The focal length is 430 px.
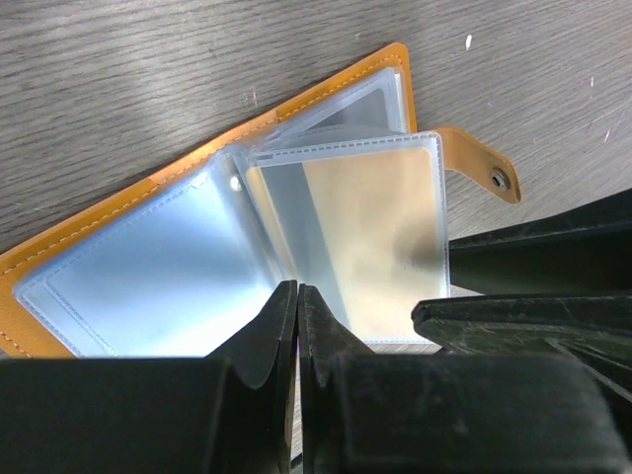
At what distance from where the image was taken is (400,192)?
0.132 meters

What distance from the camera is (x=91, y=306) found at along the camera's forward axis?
0.396 feet

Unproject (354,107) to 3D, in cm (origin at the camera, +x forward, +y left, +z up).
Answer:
(14.7, -1.3, 4.4)

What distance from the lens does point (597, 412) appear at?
0.107 ft

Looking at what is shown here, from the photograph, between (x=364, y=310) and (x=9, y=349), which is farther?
(x=364, y=310)

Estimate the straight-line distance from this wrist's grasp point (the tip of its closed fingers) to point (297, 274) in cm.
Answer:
0.6

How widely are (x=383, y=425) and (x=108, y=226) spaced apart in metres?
0.108

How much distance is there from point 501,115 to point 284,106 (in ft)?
0.425

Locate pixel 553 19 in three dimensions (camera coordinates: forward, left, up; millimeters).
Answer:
(208, -115, 105)

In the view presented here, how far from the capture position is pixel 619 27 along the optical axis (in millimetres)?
249

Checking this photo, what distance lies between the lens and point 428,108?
7.11 inches

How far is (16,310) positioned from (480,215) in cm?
22.1

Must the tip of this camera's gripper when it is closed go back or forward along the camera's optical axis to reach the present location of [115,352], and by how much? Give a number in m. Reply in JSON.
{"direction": "back", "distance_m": 0.018}

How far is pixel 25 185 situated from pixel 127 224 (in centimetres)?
2.7

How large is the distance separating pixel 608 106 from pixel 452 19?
0.593 feet

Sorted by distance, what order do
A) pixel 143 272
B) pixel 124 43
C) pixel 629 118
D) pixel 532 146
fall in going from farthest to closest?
pixel 629 118 > pixel 532 146 > pixel 143 272 > pixel 124 43

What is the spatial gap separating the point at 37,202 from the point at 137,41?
49mm

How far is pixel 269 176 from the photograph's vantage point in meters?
0.130

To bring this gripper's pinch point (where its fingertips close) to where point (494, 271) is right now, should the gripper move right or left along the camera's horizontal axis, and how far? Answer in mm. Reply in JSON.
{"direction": "right", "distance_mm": 66}

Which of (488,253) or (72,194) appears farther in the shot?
(488,253)

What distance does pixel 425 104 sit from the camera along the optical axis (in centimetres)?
17.8

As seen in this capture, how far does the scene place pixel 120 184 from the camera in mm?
118

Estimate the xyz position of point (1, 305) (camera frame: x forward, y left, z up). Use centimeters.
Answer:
(10.9, 8.3, -1.8)

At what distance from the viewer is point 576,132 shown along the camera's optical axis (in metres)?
0.272

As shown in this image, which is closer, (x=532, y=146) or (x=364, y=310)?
(x=364, y=310)

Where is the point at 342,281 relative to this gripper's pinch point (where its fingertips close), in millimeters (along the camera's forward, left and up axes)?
(3, -17, 3)

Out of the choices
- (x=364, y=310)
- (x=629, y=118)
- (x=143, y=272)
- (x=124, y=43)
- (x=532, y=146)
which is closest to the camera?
(x=124, y=43)
